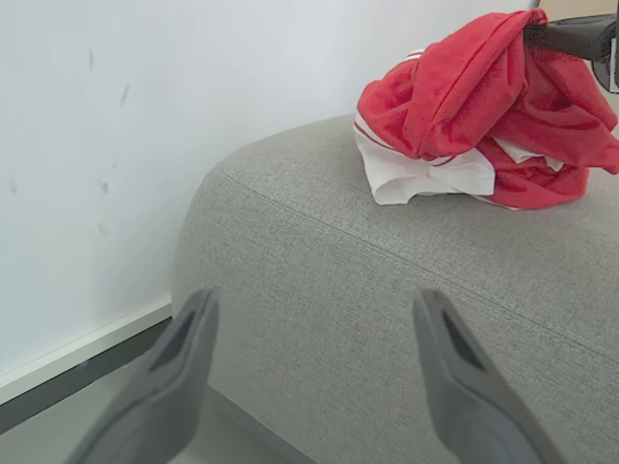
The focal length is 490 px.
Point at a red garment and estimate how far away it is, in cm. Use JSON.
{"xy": [484, 91], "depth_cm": 33.2}
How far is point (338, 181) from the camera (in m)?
0.414
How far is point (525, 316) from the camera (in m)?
0.327
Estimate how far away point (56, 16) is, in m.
0.409
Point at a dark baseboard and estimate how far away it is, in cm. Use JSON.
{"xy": [39, 397], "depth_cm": 55.5}
